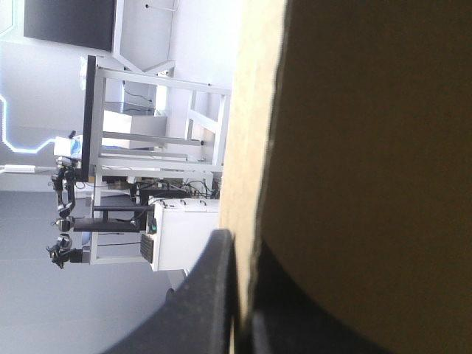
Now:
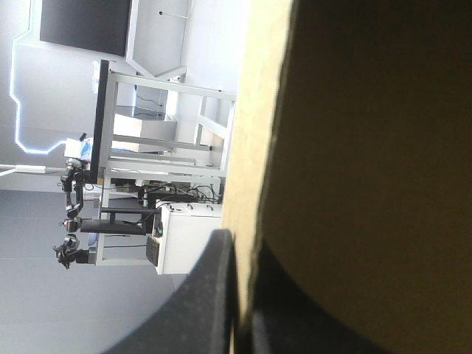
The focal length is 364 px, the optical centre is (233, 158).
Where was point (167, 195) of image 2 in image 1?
[159, 192]
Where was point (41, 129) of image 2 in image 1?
[29, 128]
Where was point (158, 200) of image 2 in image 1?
[150, 197]
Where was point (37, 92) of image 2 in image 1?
[23, 90]
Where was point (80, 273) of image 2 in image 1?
[74, 272]
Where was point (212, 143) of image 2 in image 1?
[203, 137]
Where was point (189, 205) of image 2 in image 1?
[182, 201]
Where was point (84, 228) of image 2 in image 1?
[77, 227]
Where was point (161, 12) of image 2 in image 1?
[147, 6]
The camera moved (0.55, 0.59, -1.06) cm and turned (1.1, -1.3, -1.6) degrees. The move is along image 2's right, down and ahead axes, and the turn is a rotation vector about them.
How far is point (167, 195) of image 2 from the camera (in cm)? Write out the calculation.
In image 1: (159, 192)
Lens distortion: small
With the camera's turn undone = (159, 192) rotated by (-1.1, 1.3, 1.6) degrees = (166, 197)
Disparity in y = 197 - 195 = 2 px, too small to triangulate
Depth by eye ~ 305.5 cm
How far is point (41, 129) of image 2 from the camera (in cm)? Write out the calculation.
In image 1: (29, 128)
Lens distortion: small
With the camera's turn undone = (29, 128) rotated by (-1.1, 1.3, 1.6) degrees = (41, 130)
Disparity in y = 130 - 129 = 1 px, too small to triangulate
Depth by eye ~ 445.3 cm
